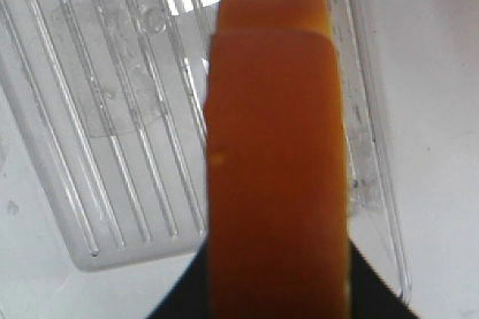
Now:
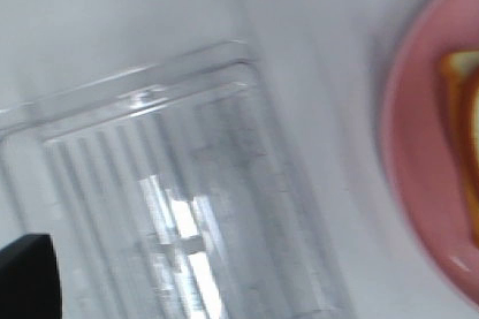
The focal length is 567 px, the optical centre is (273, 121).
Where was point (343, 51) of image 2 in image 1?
out of view
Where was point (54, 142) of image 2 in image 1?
out of view
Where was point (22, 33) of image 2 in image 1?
out of view
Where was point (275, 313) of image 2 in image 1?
hidden
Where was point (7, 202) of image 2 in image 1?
out of view
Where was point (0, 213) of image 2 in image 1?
out of view
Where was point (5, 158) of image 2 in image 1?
out of view
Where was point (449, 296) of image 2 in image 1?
out of view
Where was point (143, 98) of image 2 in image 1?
out of view
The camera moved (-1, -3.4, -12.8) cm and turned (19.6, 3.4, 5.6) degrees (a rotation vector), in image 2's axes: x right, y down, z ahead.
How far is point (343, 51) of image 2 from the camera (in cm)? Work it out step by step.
Match in image 1: out of view, so can't triangulate
Depth ≈ 32.5 cm
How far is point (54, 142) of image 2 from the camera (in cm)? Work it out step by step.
Match in image 1: out of view, so can't triangulate
Depth ≈ 31.5 cm
